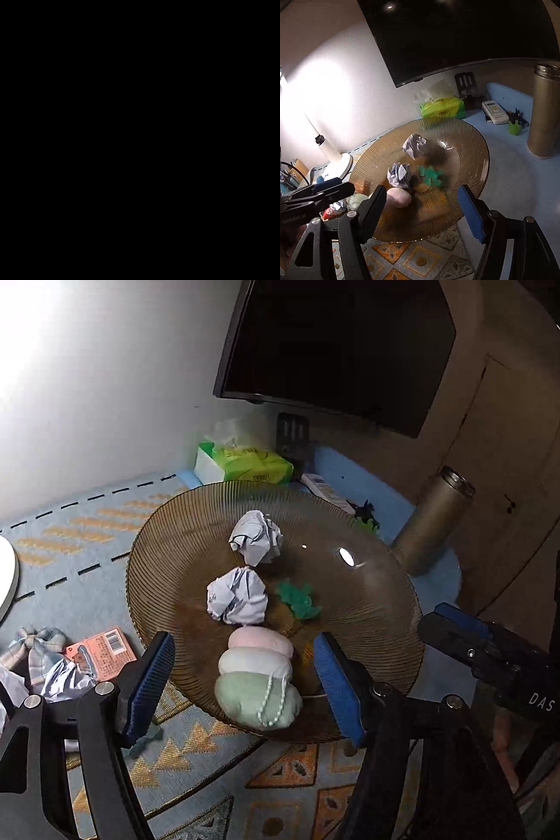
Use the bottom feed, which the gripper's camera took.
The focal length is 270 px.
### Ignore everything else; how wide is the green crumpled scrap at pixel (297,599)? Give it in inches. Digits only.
2.2

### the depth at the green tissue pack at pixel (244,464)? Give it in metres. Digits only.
0.361

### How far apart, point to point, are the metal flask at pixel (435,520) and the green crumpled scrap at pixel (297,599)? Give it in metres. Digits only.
0.248

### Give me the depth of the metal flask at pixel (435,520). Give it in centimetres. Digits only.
30.7

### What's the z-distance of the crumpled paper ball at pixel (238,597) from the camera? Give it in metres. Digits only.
0.221

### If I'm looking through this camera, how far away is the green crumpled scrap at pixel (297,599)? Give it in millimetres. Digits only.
270

